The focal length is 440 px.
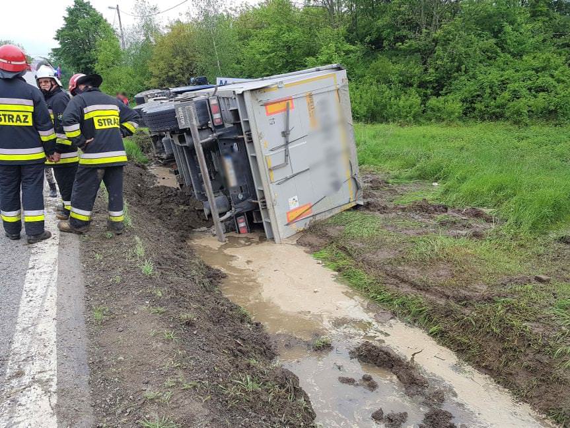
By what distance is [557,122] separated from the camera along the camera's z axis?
11.5 meters

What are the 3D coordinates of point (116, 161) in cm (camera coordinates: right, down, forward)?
(-173, -54, 457)

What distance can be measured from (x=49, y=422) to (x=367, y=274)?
3.45 m

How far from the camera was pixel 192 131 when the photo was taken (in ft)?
18.5

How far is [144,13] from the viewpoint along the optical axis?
2709cm

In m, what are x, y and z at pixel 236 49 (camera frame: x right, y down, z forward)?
(-2.15, -7.22, 19.53)

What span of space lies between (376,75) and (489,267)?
42.0ft

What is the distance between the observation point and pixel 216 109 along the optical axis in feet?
18.6

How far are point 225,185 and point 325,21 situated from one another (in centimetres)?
1522

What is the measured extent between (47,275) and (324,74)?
4.23 meters

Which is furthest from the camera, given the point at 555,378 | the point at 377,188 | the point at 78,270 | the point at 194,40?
the point at 194,40

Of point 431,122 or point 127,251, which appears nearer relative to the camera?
point 127,251

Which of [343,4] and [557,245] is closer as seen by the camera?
[557,245]

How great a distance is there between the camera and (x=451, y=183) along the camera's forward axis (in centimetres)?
712

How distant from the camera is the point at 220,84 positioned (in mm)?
9250

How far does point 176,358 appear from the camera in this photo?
2719 mm

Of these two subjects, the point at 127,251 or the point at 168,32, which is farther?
the point at 168,32

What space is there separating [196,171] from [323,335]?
3.54m

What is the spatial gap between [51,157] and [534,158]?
25.6 ft

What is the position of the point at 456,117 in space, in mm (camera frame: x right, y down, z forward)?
(5153, -2905, 13398)

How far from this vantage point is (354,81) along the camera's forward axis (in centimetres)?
1656

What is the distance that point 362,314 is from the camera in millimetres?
4316

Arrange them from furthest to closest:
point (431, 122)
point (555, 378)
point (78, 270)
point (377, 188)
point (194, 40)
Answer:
1. point (194, 40)
2. point (431, 122)
3. point (377, 188)
4. point (78, 270)
5. point (555, 378)
